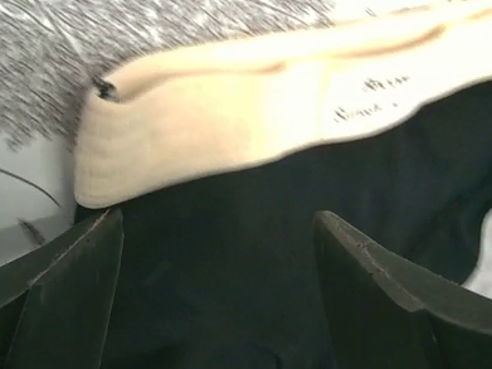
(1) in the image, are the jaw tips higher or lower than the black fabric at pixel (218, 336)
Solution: Higher.
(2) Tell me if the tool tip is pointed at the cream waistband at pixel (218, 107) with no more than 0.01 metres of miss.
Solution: No
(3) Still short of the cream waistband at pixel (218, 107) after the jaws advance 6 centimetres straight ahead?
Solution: No
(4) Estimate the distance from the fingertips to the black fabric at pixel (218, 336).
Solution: 85 millimetres.
